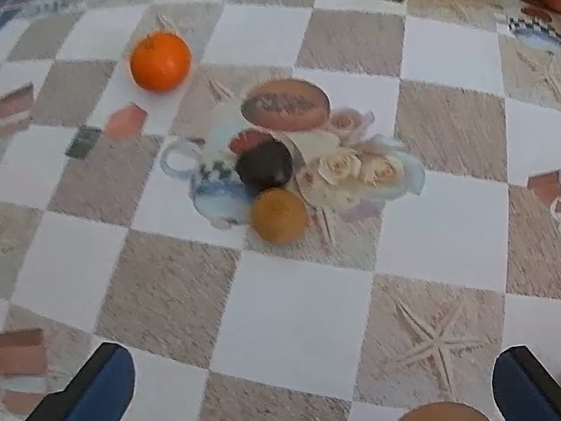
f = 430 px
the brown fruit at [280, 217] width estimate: 0.027 meters
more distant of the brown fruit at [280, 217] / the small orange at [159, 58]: the small orange
